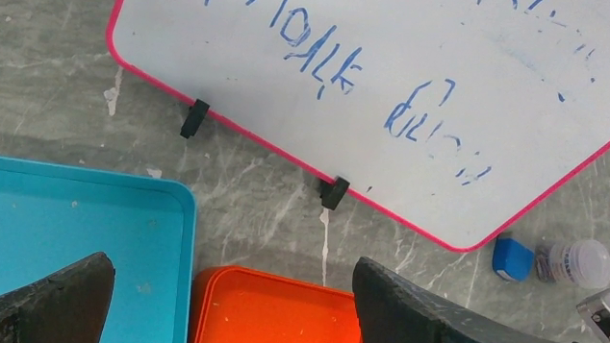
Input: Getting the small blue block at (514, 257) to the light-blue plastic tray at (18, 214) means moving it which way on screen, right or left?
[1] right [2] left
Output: 2
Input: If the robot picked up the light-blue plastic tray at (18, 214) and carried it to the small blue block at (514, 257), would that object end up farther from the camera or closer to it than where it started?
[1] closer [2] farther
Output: 2
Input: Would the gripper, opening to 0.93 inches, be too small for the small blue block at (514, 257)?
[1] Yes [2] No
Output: 1
